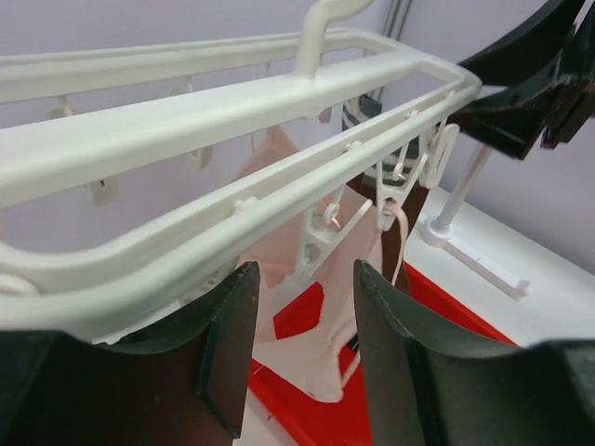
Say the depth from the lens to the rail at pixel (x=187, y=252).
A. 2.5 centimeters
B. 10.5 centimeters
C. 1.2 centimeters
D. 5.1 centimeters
B. 10.5 centimeters
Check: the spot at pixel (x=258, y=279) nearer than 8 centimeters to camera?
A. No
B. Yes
A. No
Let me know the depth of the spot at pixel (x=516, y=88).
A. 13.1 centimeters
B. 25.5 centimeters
B. 25.5 centimeters
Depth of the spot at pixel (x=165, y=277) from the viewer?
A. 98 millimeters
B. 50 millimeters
A. 98 millimeters
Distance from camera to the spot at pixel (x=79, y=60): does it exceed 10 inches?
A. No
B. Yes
A. No
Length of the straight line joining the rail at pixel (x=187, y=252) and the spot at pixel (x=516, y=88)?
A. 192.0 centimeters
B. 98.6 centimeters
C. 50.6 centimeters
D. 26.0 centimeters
D. 26.0 centimeters
